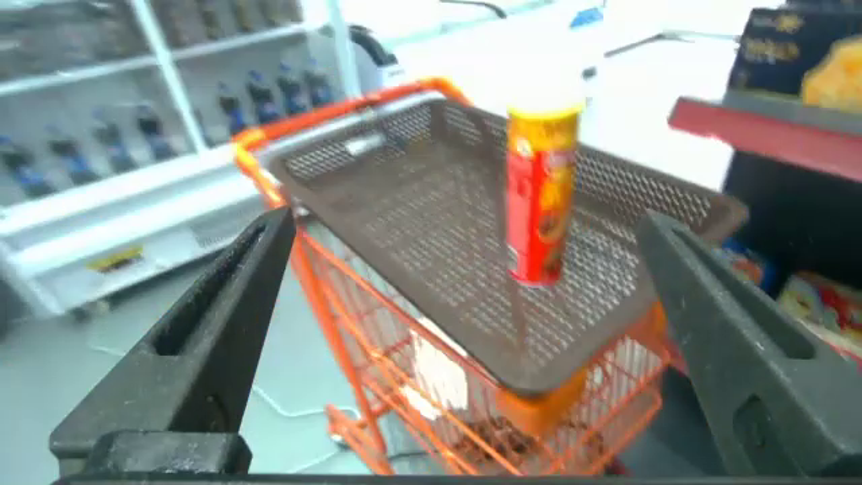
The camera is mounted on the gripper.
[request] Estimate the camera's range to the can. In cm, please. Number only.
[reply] 38.9
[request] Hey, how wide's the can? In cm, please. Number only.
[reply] 6.6
